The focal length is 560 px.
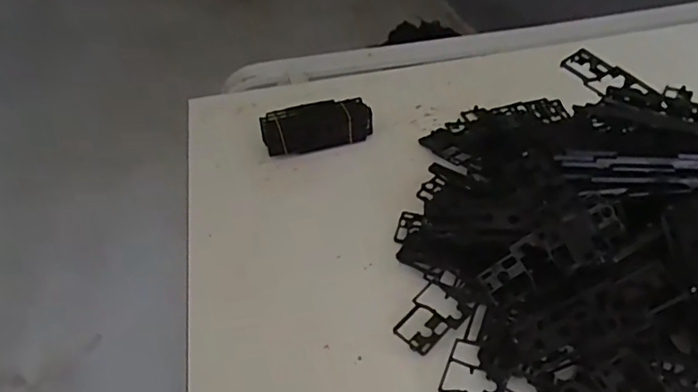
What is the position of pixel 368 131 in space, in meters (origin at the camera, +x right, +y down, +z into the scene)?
(0.024, -0.081, 0.701)

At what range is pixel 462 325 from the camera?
0.464 meters

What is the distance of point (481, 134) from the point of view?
66.2cm

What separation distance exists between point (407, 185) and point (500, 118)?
6.30 inches

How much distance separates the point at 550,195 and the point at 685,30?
0.618 meters

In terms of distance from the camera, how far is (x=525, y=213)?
1.592 ft

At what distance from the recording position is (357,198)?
0.592 meters

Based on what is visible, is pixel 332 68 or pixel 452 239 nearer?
pixel 452 239

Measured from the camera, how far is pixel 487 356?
441 millimetres

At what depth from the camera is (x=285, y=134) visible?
667 mm

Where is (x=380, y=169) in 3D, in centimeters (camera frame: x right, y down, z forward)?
(3.6, -3.0, 64.4)

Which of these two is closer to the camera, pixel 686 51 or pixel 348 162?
pixel 348 162

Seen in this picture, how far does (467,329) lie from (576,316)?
85mm

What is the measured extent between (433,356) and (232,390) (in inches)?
6.80

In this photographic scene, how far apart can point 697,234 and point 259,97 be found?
0.607 metres

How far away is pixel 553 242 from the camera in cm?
46.2

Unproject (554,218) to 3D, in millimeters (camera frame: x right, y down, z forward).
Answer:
(169, 19, 462)

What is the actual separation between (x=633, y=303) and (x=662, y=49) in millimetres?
656

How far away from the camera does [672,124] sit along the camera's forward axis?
49.3 cm

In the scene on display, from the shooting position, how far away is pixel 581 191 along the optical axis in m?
0.478

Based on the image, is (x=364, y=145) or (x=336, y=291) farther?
(x=364, y=145)

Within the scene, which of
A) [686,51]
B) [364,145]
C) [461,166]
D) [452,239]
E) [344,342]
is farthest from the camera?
[686,51]

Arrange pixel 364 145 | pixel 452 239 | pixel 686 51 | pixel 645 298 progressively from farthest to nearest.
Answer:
pixel 686 51, pixel 364 145, pixel 452 239, pixel 645 298
